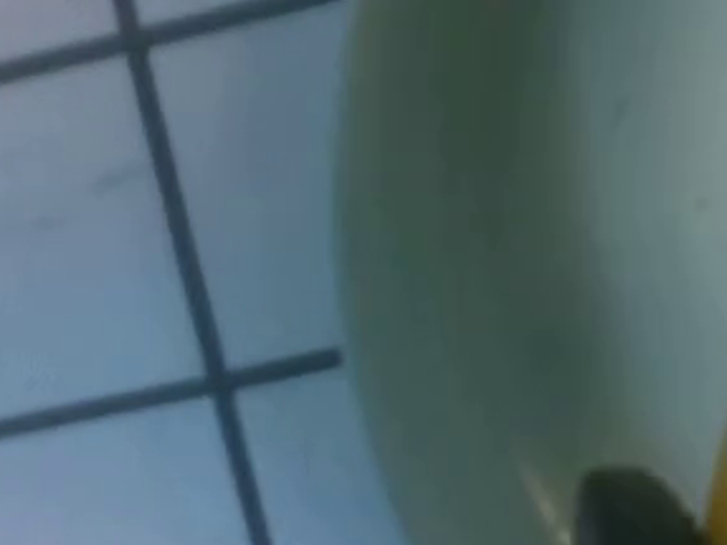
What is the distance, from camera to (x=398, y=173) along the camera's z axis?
170 mm

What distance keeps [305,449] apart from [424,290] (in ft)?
0.09

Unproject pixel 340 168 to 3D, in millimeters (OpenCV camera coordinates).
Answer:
(-3, -12, 173)

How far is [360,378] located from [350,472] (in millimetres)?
14

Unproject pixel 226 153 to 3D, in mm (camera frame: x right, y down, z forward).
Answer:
(-16, -14, 180)

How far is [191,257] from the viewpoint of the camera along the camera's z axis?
0.18 m

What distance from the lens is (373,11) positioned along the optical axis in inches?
6.58

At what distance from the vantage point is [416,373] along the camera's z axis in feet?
0.57

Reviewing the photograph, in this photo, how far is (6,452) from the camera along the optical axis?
18.9cm

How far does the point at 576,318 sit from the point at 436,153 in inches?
0.97

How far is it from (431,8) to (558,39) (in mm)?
14

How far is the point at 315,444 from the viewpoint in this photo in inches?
7.23

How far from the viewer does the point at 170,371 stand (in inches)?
7.28

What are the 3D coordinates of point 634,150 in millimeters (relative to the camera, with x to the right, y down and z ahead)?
(30, -13, 169)

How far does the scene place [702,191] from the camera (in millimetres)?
169

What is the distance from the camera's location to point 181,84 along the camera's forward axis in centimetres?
17.9
